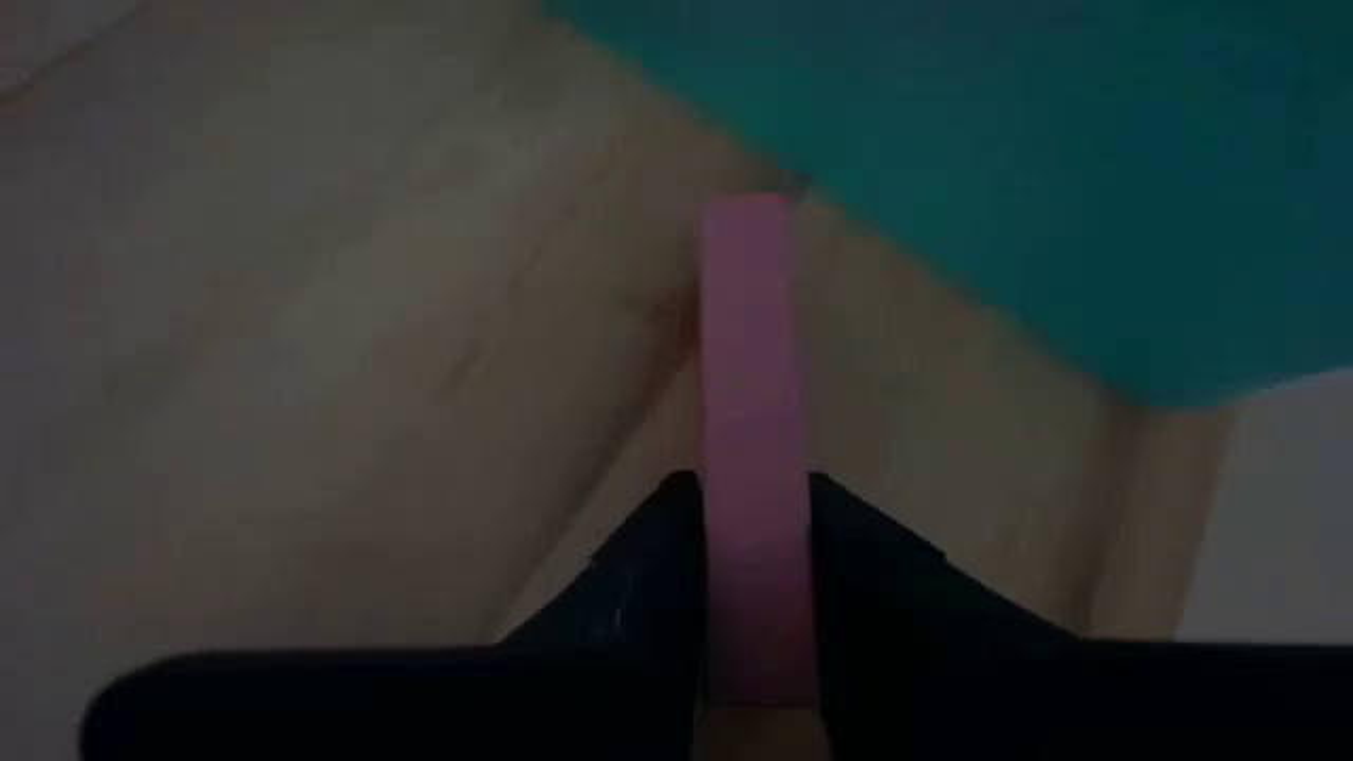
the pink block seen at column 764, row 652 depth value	0.085 m
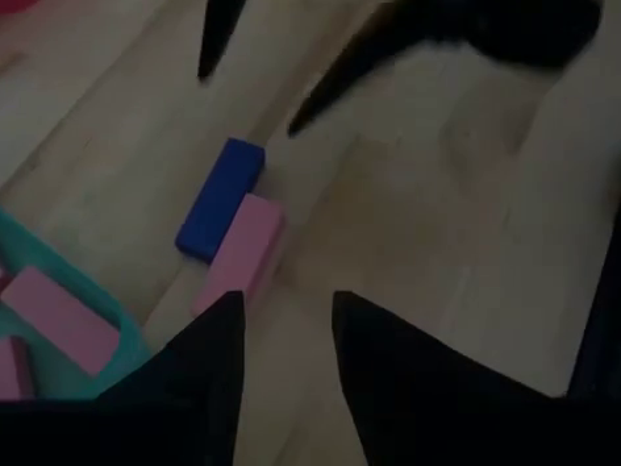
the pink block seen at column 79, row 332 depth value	0.216 m
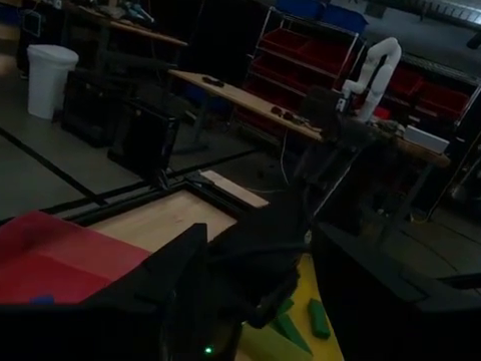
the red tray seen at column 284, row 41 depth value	3.912 m
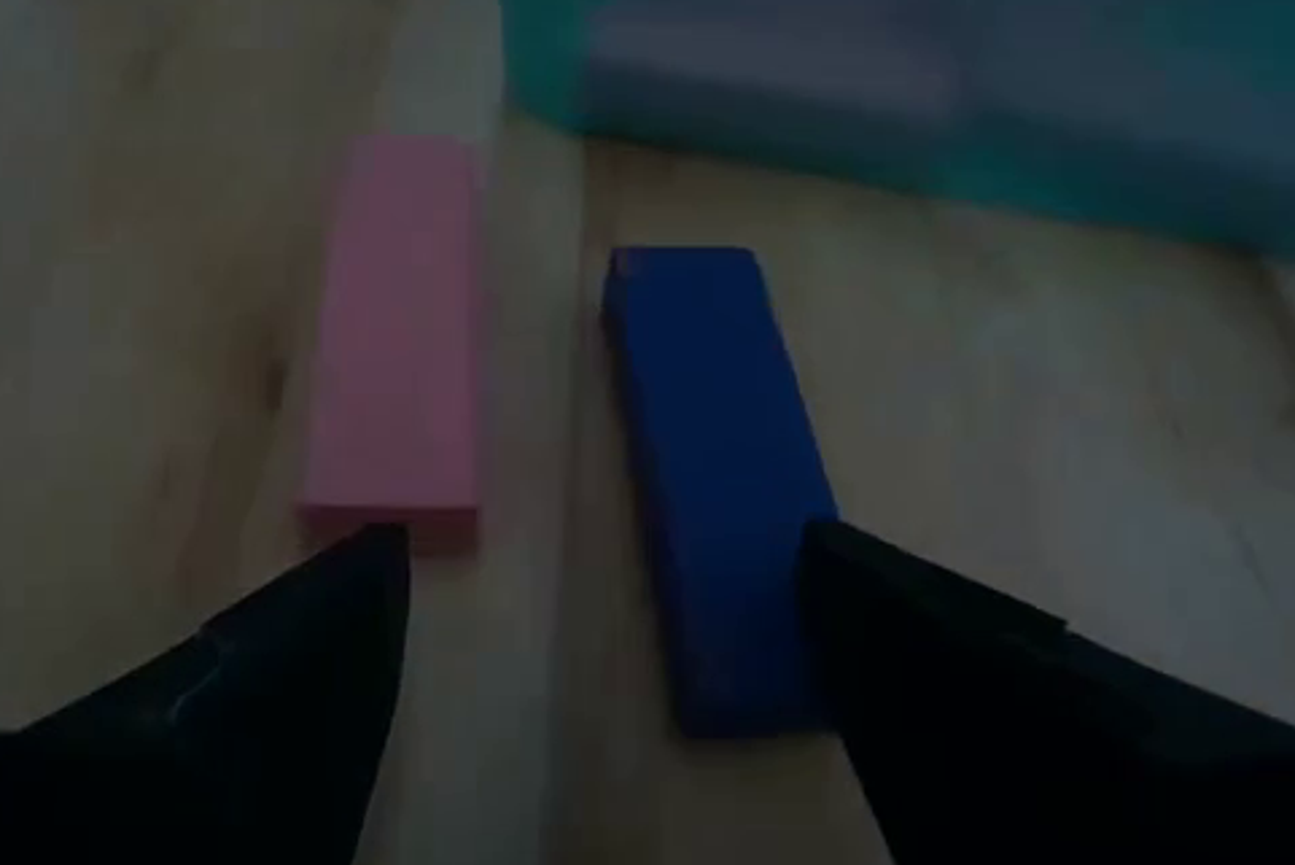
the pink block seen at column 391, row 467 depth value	0.122 m
